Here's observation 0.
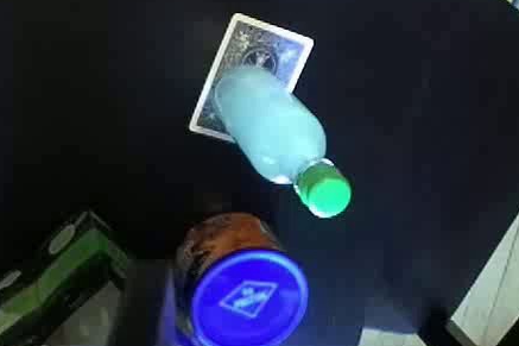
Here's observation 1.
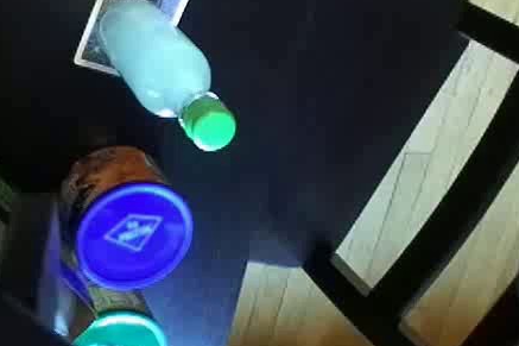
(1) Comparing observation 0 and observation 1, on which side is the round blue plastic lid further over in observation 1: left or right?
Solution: Left.
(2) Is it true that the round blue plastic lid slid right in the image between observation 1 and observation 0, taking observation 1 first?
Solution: Yes.
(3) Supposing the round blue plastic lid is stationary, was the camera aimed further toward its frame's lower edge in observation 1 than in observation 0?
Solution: Yes.
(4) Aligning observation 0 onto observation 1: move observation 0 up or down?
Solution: Up.
